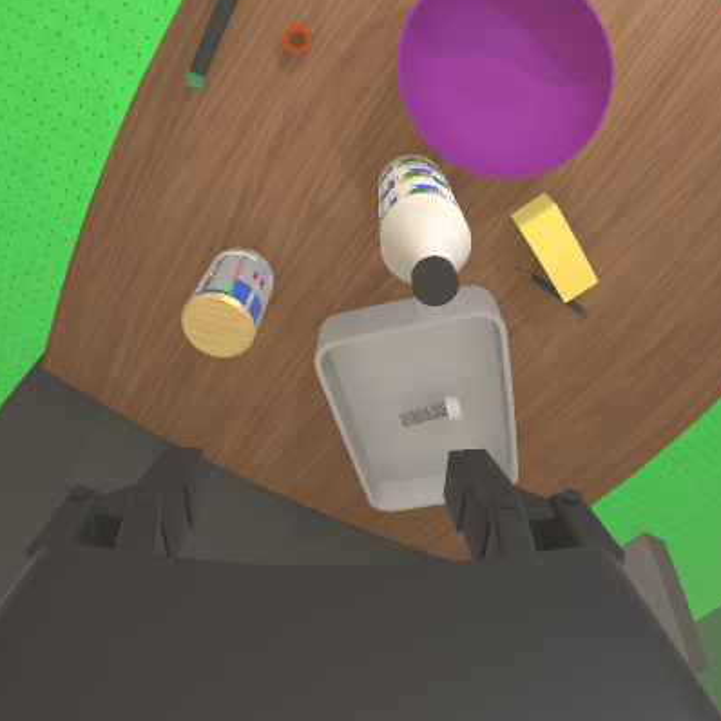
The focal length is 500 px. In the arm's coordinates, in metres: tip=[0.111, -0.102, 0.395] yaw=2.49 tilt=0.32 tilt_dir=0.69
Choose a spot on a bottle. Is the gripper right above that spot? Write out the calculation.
Bottle: pixel (422, 229)
Spot straight below the gripper: (360, 140)
Offset right in the image: about 0.047 m
Offset up in the image: about -0.024 m
Image right, in the arm's axes = (cos(yaw), sin(yaw)) = (cos(2.49), sin(2.49)) = (-0.795, 0.606)
Image up, in the arm's axes = (-sin(yaw), cos(yaw)) = (-0.606, -0.795)
Move = offset right * image right + offset up * image up = 0.047 * (-0.795, 0.606) + (-0.024) * (-0.606, -0.795) = (-0.023, 0.048) m
Target = tip + move = (0.111, -0.102) + (-0.023, 0.048) = (0.088, -0.054) m
Length of the move = sqrt((-0.023)^2 + 0.048^2) = 0.053 m
Lined up (within 0.02 m)? 0.053 >= 0.02, so no
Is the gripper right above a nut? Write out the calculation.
Nut: pixel (288, 38)
Spot straight below the gripper: (360, 140)
Offset right in the image: about -0.069 m
Offset up in the image: about 0.100 m
Image right, in the arm's axes = (cos(yaw), sin(yaw)) = (cos(2.49), sin(2.49)) = (-0.795, 0.606)
Image up, in the arm's axes = (-sin(yaw), cos(yaw)) = (-0.606, -0.795)
Move = offset right * image right + offset up * image up = -0.069 * (-0.795, 0.606) + 0.100 * (-0.606, -0.795) = (-0.006, -0.121) m
Target = tip + move = (0.111, -0.102) + (-0.006, -0.121) = (0.105, -0.223) m
Length of the move = sqrt((-0.006)^2 + (-0.121)^2) = 0.121 m
Lined up (within 0.02 m)? 0.121 >= 0.02, so no
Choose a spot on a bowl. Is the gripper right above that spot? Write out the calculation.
Bowl: pixel (504, 67)
Spot straight below the gripper: (360, 140)
Offset right in the image: about 0.136 m
Offset up in the image: about 0.084 m
Image right, in the arm's axes = (cos(yaw), sin(yaw)) = (cos(2.49), sin(2.49)) = (-0.795, 0.606)
Image up, in the arm's axes = (-sin(yaw), cos(yaw)) = (-0.606, -0.795)
Move = offset right * image right + offset up * image up = 0.136 * (-0.795, 0.606) + 0.084 * (-0.606, -0.795) = (-0.159, 0.016) m
Target = tip + move = (0.111, -0.102) + (-0.159, 0.016) = (-0.048, -0.086) m
Length of the move = sqrt((-0.159)^2 + 0.016^2) = 0.160 m
Lined up (within 0.02 m)? 0.160 >= 0.02, so no
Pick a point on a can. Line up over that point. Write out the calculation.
Can: pixel (229, 303)
Spot straight below the gripper: (360, 140)
Offset right in the image: about -0.112 m
Offset up in the image: about -0.128 m
Image right, in the arm's axes = (cos(yaw), sin(yaw)) = (cos(2.49), sin(2.49)) = (-0.795, 0.606)
Image up, in the arm's axes = (-sin(yaw), cos(yaw)) = (-0.606, -0.795)
Move = offset right * image right + offset up * image up = -0.112 * (-0.795, 0.606) + (-0.128) * (-0.606, -0.795) = (0.167, 0.034) m
Target = tip + move = (0.111, -0.102) + (0.167, 0.034) = (0.278, -0.068) m
Length of the move = sqrt(0.167^2 + 0.034^2) = 0.170 m
Lined up already (within 0.02 m)? 0.170 >= 0.02, so no
